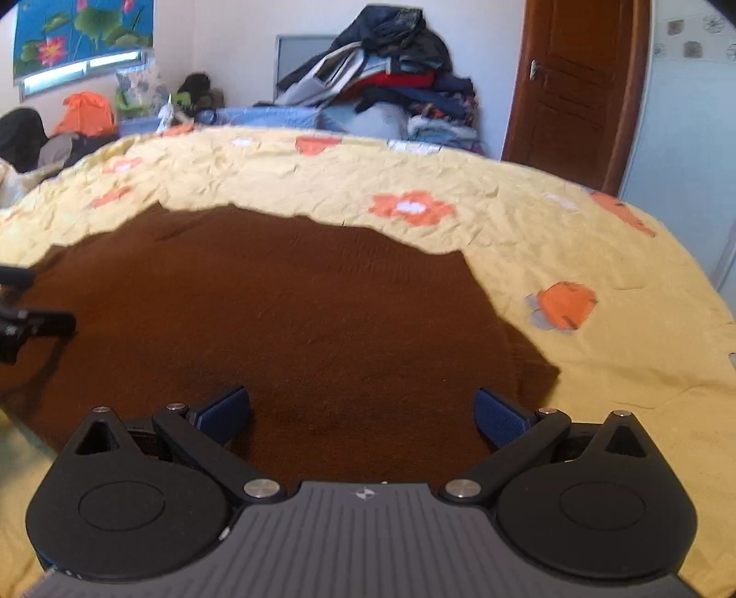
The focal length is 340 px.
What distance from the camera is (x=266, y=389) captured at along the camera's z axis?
170 mm

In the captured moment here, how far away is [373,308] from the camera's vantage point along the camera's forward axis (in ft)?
0.734

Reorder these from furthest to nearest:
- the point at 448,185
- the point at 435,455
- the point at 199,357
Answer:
the point at 448,185
the point at 199,357
the point at 435,455

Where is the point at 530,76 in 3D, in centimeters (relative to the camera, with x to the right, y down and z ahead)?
(109.7, -154.5, 168.4)

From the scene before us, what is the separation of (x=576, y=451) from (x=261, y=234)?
0.902ft

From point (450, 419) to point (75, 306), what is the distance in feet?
0.930

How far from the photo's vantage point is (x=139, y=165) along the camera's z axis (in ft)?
1.657

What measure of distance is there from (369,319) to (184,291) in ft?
0.450

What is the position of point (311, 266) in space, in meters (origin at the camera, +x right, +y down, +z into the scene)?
(-0.040, -0.033, 0.257)

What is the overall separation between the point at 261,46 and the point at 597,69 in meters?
2.503

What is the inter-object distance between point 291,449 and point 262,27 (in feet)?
9.781

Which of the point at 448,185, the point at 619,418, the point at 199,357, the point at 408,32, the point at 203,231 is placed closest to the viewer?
the point at 619,418

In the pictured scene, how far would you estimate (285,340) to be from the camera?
0.654 feet

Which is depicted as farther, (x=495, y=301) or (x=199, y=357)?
(x=495, y=301)

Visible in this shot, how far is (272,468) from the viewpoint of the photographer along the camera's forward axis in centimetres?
13.6

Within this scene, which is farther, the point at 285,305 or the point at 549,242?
the point at 549,242

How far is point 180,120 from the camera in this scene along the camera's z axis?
30.48 inches

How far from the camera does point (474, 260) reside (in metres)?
0.292

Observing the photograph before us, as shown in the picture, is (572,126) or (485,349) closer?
(485,349)

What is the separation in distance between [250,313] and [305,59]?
261.8 centimetres

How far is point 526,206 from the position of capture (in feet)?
1.359

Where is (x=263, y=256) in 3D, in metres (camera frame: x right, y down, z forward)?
(-0.081, -0.043, 0.265)

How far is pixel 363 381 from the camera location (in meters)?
0.179
